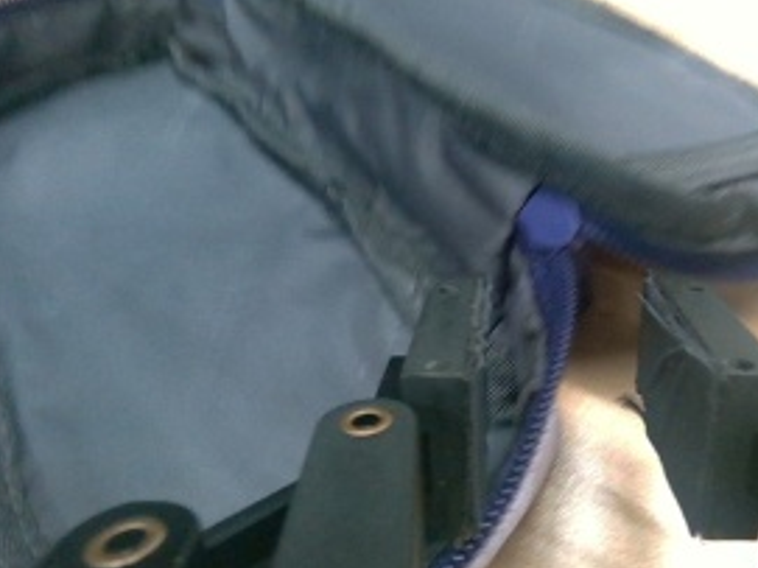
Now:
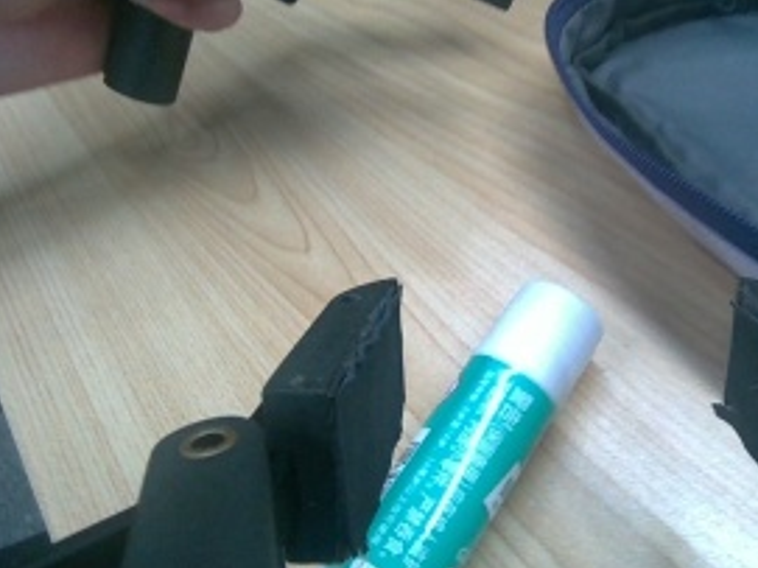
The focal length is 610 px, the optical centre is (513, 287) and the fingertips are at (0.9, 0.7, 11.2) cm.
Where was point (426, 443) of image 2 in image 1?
out of view
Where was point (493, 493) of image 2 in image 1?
out of view
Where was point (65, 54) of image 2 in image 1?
out of view
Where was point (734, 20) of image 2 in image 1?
[124, 76]
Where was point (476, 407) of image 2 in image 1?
out of view
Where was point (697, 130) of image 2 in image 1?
[17, 234]
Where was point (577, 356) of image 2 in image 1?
out of view
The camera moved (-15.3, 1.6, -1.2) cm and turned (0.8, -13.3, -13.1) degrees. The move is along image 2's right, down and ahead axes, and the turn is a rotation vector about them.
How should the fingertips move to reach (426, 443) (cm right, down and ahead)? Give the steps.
Match in image 1: out of view, so can't triangulate
Depth ≈ 13.7 cm
Right of the camera = (x − centre x) × depth / focal length = (426 − 513) × 13.7 / 610 = -2.0 cm
Down from the camera = (y − centre y) × depth / focal length = (443 − 287) × 13.7 / 610 = 3.5 cm
Offset = (right, down, depth) − fingertips = (-2.0, 3.5, 13.7) − (0.9, 0.7, 11.2) = (-2.9, 2.8, 2.5) cm
Between the fingers? no
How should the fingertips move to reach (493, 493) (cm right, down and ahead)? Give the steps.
Match in image 1: out of view, so can't triangulate
Depth ≈ 13.5 cm
Right of the camera = (x − centre x) × depth / focal length = (493 − 513) × 13.5 / 610 = -0.4 cm
Down from the camera = (y − centre y) × depth / focal length = (493 − 287) × 13.5 / 610 = 4.6 cm
Offset = (right, down, depth) − fingertips = (-0.4, 4.6, 13.5) − (0.9, 0.7, 11.2) = (-1.3, 3.9, 2.3) cm
Between the fingers? no
